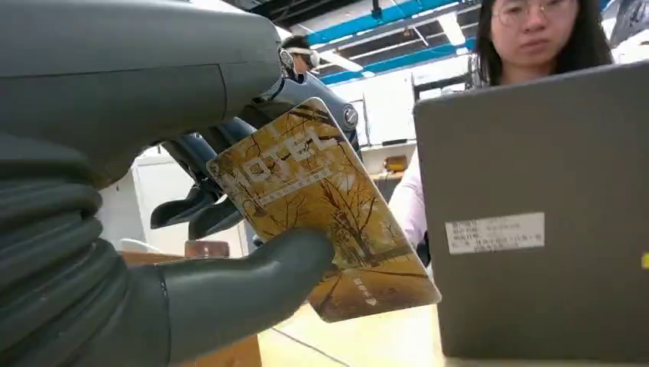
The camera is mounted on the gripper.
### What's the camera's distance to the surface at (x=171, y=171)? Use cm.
Around 48.7 centimetres.

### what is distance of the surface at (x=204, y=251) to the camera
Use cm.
It's about 24.7 centimetres away.

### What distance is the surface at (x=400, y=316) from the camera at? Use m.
Roughly 0.365 metres from the viewpoint.

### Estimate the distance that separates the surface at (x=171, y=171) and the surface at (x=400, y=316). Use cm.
My estimate is 37.7 centimetres.

